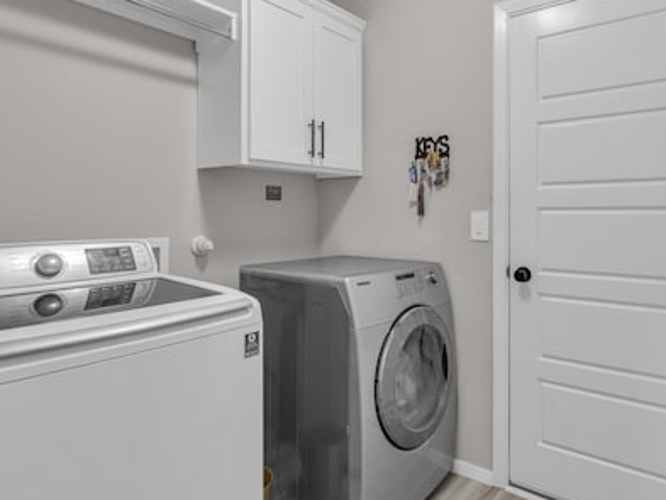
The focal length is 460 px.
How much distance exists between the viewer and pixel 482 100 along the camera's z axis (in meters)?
2.01

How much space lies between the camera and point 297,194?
262 cm

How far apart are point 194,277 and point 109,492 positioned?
1.15m

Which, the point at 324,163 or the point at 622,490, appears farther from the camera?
the point at 324,163

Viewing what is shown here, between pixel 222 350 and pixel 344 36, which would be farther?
pixel 344 36

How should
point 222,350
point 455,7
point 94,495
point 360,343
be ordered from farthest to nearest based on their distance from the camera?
point 455,7 → point 360,343 → point 222,350 → point 94,495

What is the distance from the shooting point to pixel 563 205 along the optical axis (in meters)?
1.78

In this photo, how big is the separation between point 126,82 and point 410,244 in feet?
4.67

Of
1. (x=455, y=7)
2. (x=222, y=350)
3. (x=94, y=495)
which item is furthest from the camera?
(x=455, y=7)

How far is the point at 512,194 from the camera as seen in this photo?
6.33 ft

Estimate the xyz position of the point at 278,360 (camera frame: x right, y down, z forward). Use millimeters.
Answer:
(-205, 441, 1973)

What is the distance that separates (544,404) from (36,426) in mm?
1749

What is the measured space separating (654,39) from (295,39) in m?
1.46

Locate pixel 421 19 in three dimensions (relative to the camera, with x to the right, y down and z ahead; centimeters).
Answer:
(44, -115, 220)

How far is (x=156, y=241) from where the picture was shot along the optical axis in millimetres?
2013

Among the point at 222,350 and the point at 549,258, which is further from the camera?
the point at 549,258

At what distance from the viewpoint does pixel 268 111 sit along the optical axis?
200cm

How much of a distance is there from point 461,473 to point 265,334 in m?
1.14

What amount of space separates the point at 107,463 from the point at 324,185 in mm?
1849

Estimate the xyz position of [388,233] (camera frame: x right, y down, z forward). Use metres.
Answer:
(0.30, -0.09, 2.40)

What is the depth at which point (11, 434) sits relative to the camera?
974mm

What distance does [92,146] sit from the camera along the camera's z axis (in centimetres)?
187

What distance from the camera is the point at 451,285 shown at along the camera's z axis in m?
2.18
